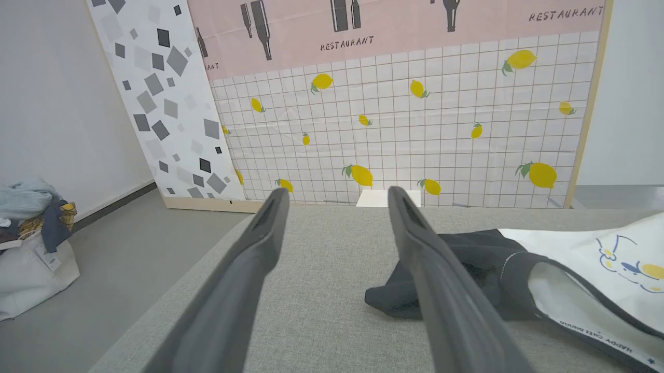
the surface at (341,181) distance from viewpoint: 1071 mm
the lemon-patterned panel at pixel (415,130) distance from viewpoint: 895 mm
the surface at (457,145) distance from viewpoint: 873 mm
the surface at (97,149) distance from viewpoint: 1516 mm
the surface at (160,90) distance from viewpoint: 1145 mm
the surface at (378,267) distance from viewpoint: 328 mm
